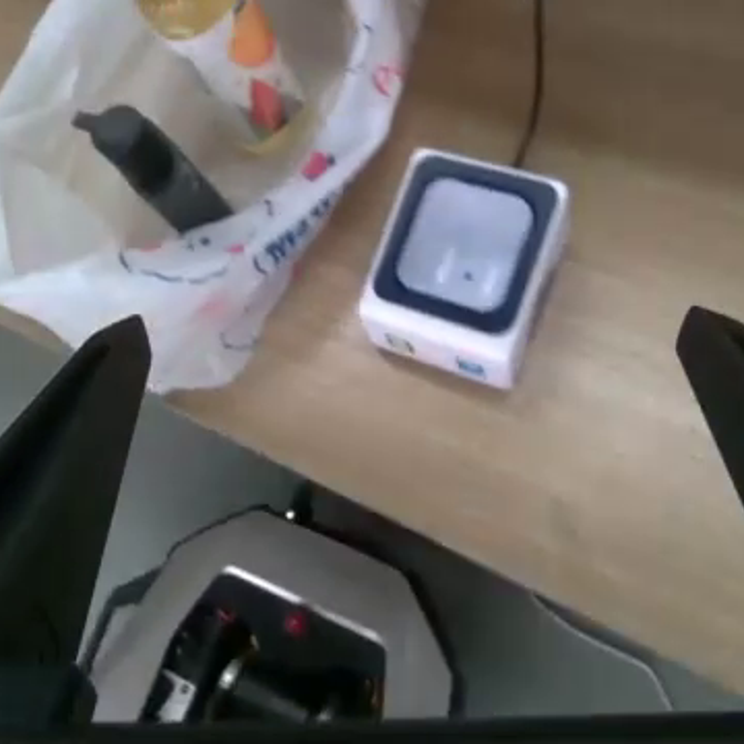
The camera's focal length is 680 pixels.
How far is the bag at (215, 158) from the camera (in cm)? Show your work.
True span ≈ 20.7 cm
Opposite edges: (19, 60), (328, 215)
Apparent span = √((328 - 19)² + (215 - 60)²) = 346 px
Distance from the camera = focal length × true span / apparent span = 680 × 20.7 / 346 = 40.7 cm
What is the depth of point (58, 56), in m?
0.407
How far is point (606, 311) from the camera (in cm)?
40.8
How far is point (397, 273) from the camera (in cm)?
38.3
